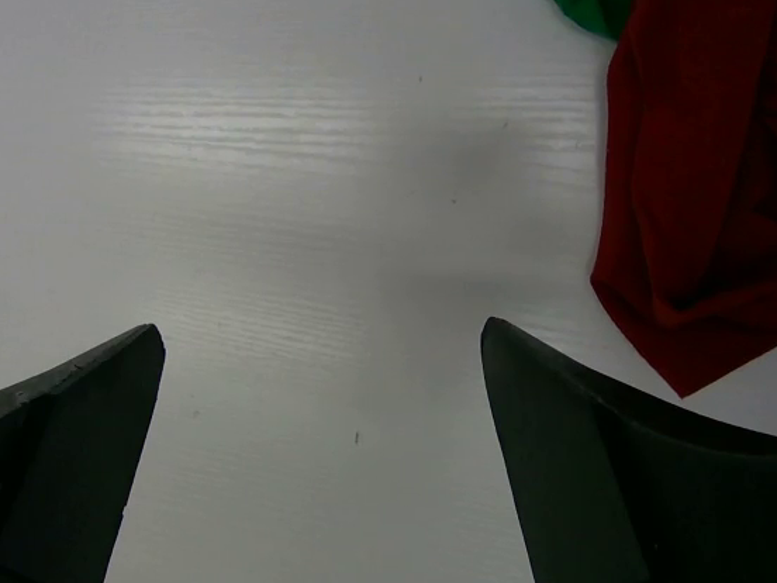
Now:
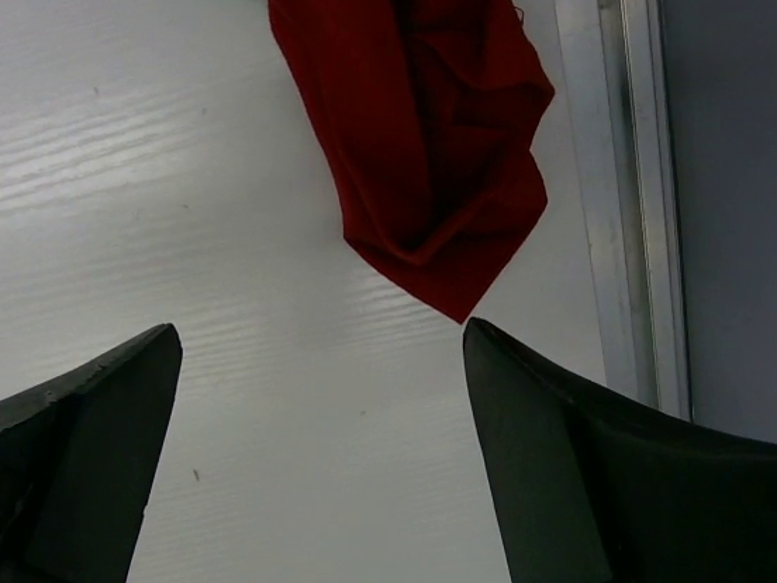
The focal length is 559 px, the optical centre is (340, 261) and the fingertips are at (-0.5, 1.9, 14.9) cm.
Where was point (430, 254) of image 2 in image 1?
[679, 322]
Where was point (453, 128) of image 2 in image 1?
[751, 214]
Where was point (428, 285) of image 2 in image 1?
[662, 349]
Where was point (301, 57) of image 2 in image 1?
[629, 108]
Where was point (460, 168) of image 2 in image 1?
[738, 252]
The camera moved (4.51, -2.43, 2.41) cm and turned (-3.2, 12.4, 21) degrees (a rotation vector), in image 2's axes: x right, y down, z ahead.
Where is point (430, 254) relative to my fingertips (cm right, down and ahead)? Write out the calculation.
Match in image 1: (679, 322)
Lens distortion: small
With the camera's turn undone = (679, 322) rotated by (3.2, -12.4, -21) degrees = (527, 194)
Disparity in x = 527 - 430 = 97 px
Pixels from centre = 527 - 340 = 187 px
Depth = (focal length · move right - pixels from centre · move ahead) / disparity = (559 · 4.51 - 187 · 2.41) / 97 = (2521.09 - 450.67) / 97 = 2070.42 / 97 = 21.3 cm
Right of the camera = (x - centre x) · depth / focal length = (430 - 340) · 21.3 / 559 = 3.4 cm
Down from the camera = (y - centre y) · depth / focal length = (254 - 261) · 21.3 / 559 = -0.3 cm
From the fingertips = (right, down, depth) - fingertips = (3.4, -0.3, 21.3) - (-0.5, 1.9, 14.9) = (3.9, -2.2, 6.4) cm
Would the fingertips close on that exact spot? no
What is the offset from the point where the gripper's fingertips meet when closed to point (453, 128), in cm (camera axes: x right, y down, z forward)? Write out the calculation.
Match in image 1: (751, 214)
Lens distortion: small
With the camera's turn undone = (751, 214) rotated by (3.2, -12.4, -21) degrees = (551, 81)
Disparity in x = 551 - 453 = 98 px
Pixels from centre = 551 - 340 = 211 px
Depth = (focal length · move right - pixels from centre · move ahead) / disparity = (559 · 4.51 - 211 · 2.41) / 98 = (2521.09 - 508.51) / 98 = 2012.58 / 98 = 20.5 cm
Right of the camera = (x - centre x) · depth / focal length = (453 - 340) · 20.5 / 559 = 4.1 cm
Down from the camera = (y - centre y) · depth / focal length = (128 - 261) · 20.5 / 559 = -4.9 cm
From the fingertips = (right, down, depth) - fingertips = (4.1, -4.9, 20.5) - (-0.5, 1.9, 14.9) = (4.6, -6.8, 5.6) cm
Would the fingertips close on that exact spot? no
